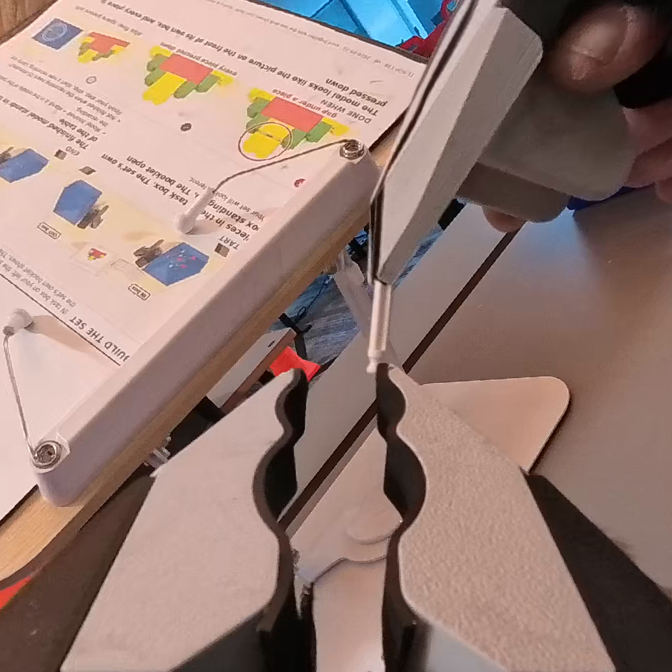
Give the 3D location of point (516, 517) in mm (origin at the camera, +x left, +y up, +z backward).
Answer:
(-29, -30, -81)

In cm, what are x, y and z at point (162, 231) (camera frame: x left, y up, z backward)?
(8.9, 5.0, -28.2)

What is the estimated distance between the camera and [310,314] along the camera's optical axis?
4.91 m

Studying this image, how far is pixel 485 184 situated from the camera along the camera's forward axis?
0.566 feet

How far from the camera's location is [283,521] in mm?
414

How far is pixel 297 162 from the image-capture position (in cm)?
29.7

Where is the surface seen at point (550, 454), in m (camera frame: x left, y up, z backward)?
(-0.115, -0.065, -0.272)

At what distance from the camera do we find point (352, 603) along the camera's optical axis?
0.28 meters

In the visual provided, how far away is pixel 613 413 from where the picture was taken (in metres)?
0.27

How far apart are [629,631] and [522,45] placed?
124 millimetres

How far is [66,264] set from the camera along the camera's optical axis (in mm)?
277

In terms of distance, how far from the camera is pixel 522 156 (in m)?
0.15

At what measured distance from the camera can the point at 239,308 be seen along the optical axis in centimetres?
23.7
